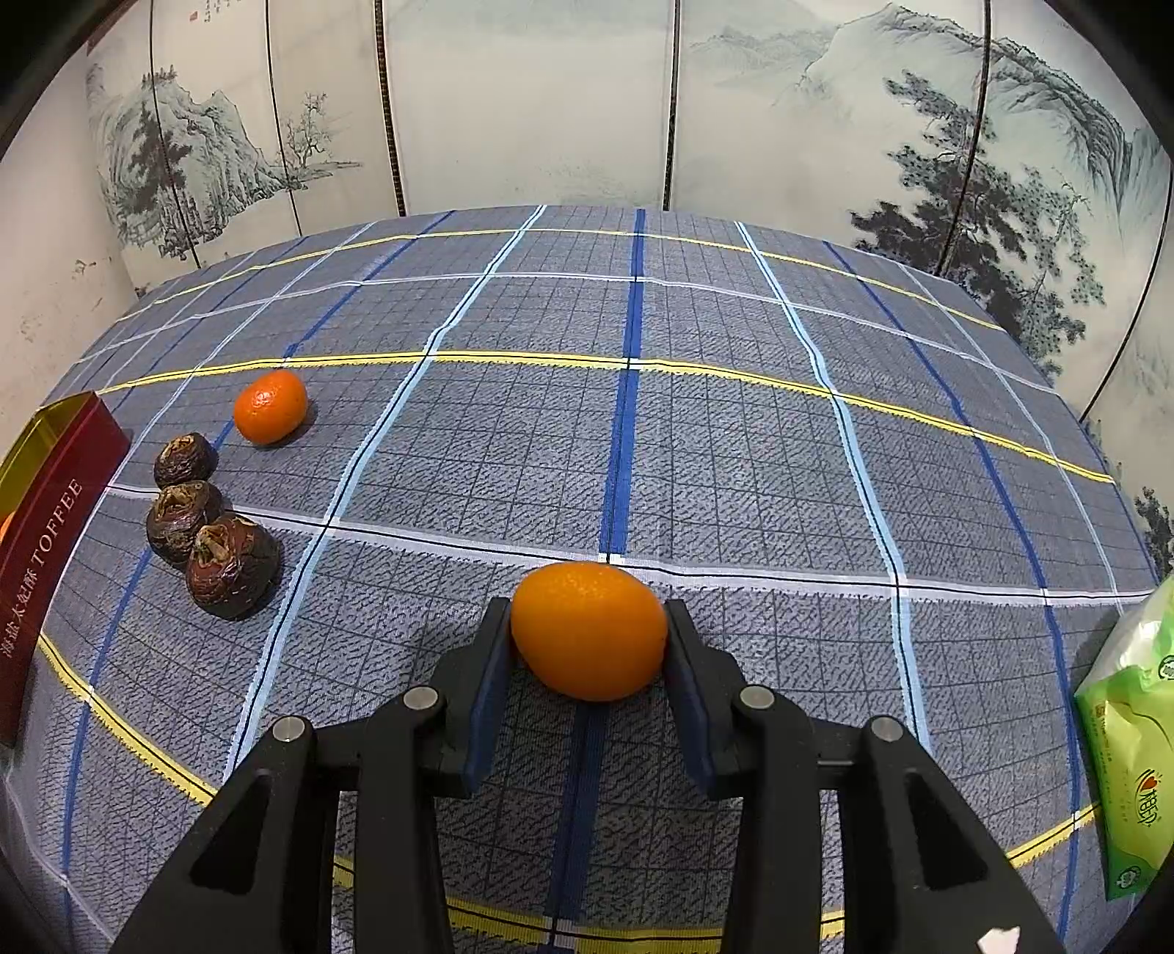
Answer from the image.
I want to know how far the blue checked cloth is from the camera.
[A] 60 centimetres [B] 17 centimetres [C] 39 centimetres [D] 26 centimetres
B
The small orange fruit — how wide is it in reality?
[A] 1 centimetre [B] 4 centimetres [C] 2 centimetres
B
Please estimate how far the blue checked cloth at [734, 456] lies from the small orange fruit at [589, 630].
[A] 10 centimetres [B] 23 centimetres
A
